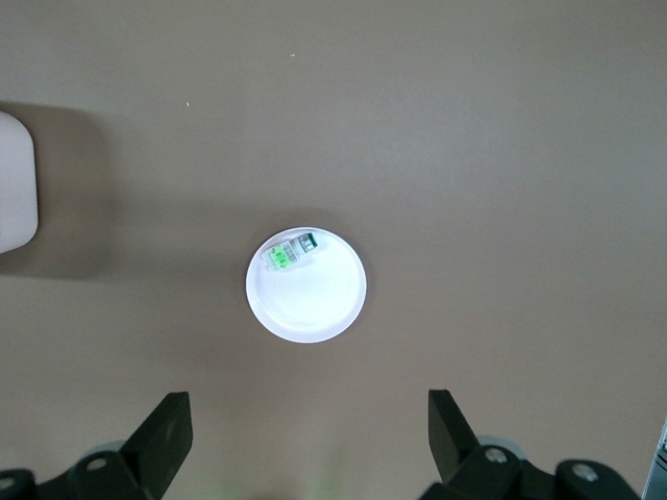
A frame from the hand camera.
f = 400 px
Width across the pink plate, please. In cm, please. 18.4
What's the camera's distance to the box, in cm? 53.0
